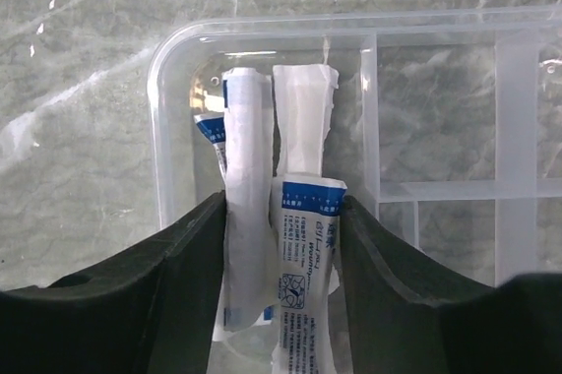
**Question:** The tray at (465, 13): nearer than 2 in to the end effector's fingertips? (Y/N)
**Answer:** N

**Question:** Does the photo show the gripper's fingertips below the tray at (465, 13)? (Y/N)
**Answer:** Y

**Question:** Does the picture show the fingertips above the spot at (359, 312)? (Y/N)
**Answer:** Y

